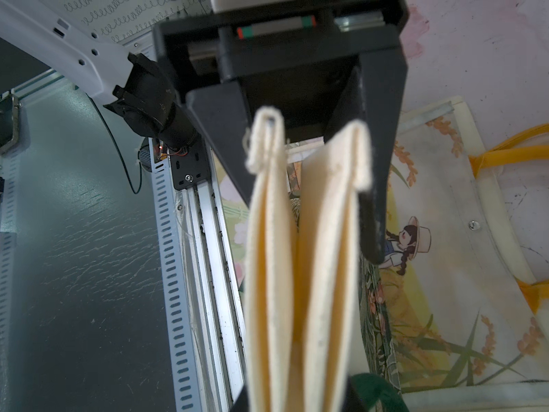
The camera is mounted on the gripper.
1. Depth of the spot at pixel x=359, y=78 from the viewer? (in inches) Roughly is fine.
3
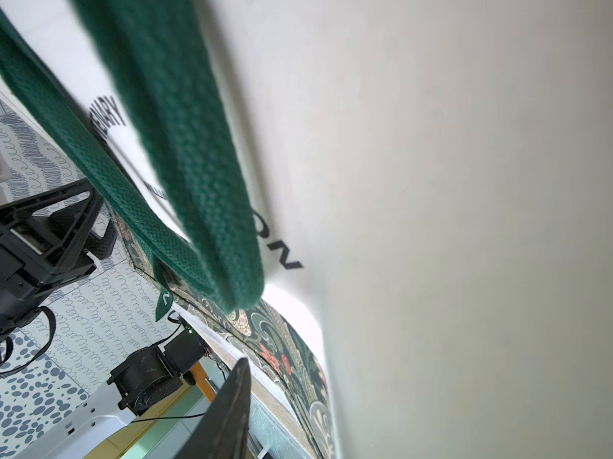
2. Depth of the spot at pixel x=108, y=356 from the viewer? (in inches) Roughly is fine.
27
